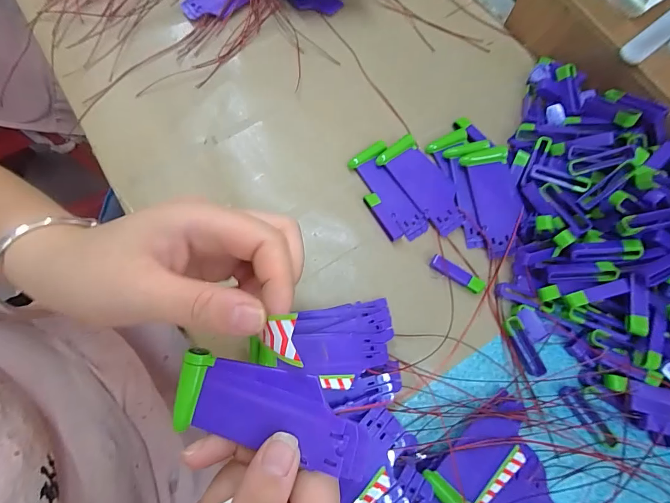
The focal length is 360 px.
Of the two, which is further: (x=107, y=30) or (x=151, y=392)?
(x=107, y=30)

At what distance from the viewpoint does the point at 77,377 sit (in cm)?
28.9

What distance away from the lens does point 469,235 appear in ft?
0.992

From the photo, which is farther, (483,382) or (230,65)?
(230,65)

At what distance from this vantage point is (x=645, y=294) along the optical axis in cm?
26.0

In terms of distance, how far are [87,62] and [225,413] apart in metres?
0.367

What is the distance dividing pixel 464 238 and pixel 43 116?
71.9 centimetres

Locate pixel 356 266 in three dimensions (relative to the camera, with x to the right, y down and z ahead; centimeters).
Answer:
(1.8, 1.3, 30.0)

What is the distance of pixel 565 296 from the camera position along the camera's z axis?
10.54 inches

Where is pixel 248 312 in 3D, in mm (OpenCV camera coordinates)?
(-37, 26, 154)

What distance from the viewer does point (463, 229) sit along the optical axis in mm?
304

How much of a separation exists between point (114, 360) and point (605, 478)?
0.402m

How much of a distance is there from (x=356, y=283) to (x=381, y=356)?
6.3 centimetres

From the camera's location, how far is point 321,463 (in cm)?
15.1

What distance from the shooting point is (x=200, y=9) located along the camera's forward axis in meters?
0.362

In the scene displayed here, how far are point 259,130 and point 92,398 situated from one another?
10.39 inches

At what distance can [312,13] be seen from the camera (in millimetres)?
369

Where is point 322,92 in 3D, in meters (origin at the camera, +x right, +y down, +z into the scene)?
(-0.012, -0.153, 0.346)

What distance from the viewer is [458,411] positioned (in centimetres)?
26.1

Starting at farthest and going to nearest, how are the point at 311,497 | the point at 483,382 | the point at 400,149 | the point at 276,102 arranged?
the point at 276,102, the point at 400,149, the point at 483,382, the point at 311,497

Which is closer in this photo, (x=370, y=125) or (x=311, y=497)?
(x=311, y=497)

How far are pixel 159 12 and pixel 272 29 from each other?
11.3 centimetres

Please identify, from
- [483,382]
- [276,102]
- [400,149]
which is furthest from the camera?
[276,102]
